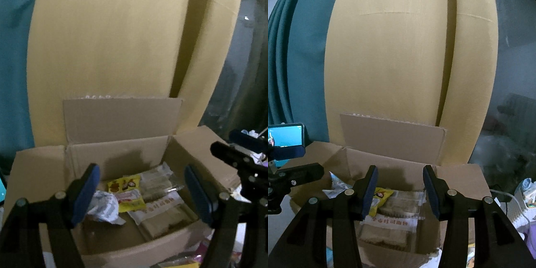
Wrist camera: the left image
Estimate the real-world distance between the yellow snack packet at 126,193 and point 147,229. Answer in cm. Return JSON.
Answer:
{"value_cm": 9.4}
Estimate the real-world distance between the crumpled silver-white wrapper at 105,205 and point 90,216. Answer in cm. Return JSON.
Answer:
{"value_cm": 3.5}
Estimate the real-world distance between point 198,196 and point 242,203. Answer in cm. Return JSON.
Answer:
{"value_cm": 3.1}
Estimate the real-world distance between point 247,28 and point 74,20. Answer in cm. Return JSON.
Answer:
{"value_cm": 75.6}
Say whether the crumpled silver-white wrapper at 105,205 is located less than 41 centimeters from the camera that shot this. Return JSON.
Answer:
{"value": true}
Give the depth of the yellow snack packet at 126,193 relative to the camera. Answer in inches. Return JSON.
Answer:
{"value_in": 12.2}
